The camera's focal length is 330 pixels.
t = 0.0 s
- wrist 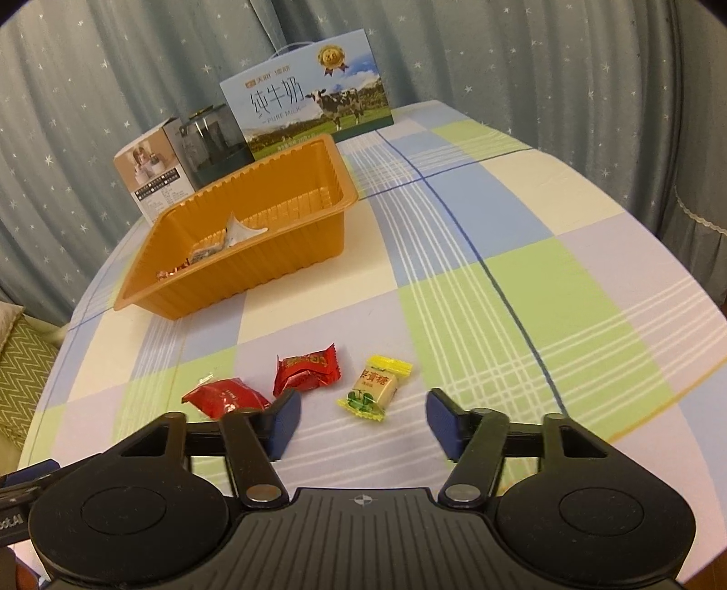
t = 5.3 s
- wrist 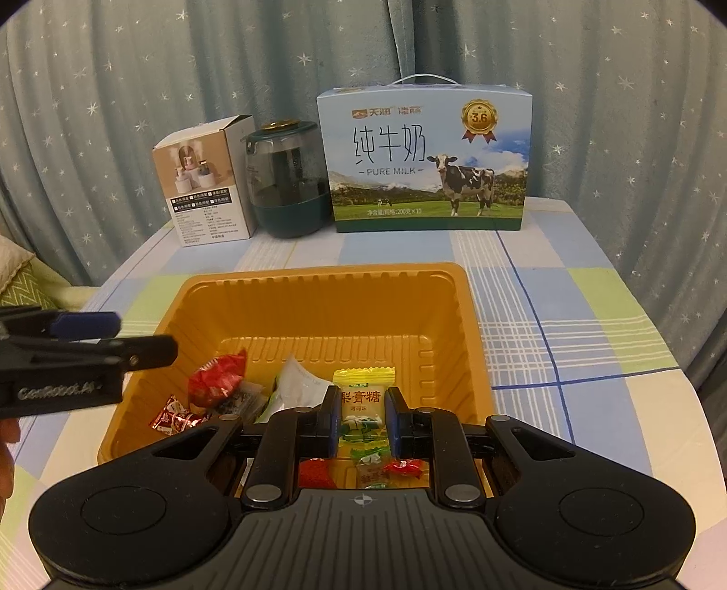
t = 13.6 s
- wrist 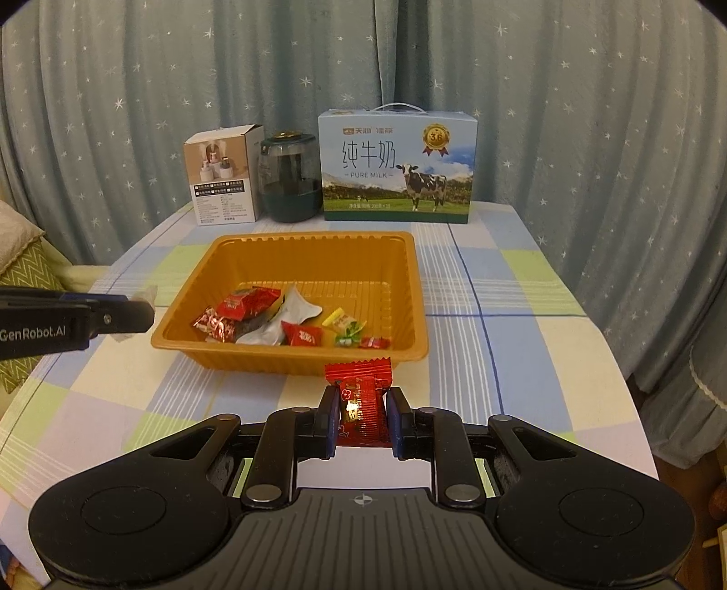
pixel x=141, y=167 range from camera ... 785 mm
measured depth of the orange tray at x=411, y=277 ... 367 mm
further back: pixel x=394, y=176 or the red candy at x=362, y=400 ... pixel x=394, y=176
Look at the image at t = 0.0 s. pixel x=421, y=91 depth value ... 690 mm
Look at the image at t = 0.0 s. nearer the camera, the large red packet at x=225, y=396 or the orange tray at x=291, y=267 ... the large red packet
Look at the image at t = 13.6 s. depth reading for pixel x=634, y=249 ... 818 mm
